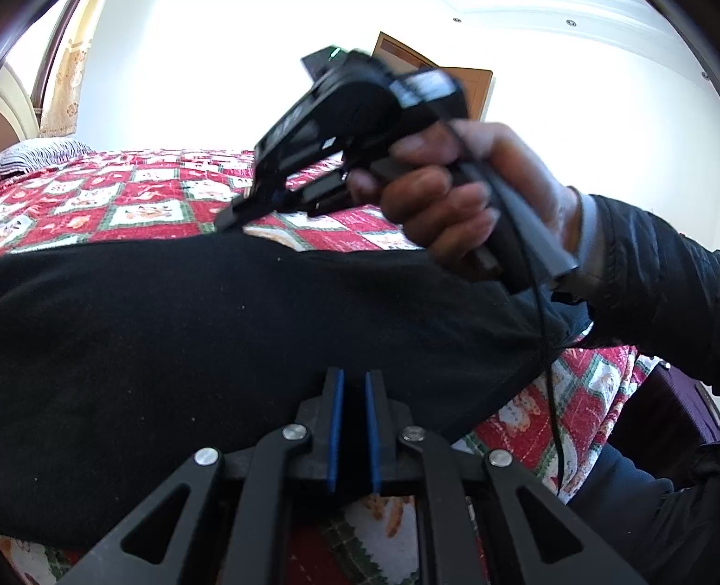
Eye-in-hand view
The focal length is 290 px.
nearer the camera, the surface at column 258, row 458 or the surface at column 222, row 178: surface at column 258, row 458
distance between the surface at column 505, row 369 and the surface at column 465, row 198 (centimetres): 11.2
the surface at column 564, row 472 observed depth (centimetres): 11.7
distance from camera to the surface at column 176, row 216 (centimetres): 21.9
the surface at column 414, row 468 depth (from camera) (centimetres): 6.3
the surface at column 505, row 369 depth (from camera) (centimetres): 16.4
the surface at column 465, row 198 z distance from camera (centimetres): 12.4
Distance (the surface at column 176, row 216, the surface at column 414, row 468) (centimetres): 27.0
